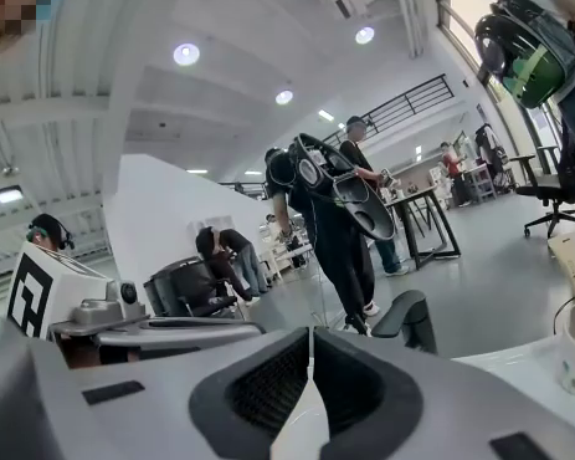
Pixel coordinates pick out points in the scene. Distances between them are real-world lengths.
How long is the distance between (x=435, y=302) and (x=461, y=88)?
5.608 meters

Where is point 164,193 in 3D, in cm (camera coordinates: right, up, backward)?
(-248.6, 74.0, -348.5)

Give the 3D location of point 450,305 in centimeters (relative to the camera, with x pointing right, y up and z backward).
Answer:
(102.0, -47.9, -87.0)

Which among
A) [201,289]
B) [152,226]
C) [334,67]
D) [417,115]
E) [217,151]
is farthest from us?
[217,151]

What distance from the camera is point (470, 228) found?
72.08 inches

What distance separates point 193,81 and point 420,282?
22.004ft

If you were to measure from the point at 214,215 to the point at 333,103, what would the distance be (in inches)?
216.34

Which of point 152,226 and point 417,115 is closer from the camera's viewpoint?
point 152,226

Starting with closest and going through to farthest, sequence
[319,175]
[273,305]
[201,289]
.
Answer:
[319,175] → [201,289] → [273,305]

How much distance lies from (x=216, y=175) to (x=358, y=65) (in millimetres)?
7527

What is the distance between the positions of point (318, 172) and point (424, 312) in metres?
0.883

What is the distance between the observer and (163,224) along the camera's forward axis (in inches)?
127.94

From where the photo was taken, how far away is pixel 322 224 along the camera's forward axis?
43.94 inches

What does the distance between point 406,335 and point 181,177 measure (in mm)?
4707

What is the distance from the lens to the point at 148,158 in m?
3.429

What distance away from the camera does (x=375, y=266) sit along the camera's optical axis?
227.3cm

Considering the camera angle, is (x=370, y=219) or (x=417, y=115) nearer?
(x=370, y=219)

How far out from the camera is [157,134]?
5.481 metres

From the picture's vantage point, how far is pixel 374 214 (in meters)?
0.992

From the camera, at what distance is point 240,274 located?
3.583m

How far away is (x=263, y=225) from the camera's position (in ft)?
17.337

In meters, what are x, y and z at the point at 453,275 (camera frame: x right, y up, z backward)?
(1.333, -0.364, -1.136)

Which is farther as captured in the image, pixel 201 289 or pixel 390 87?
pixel 390 87
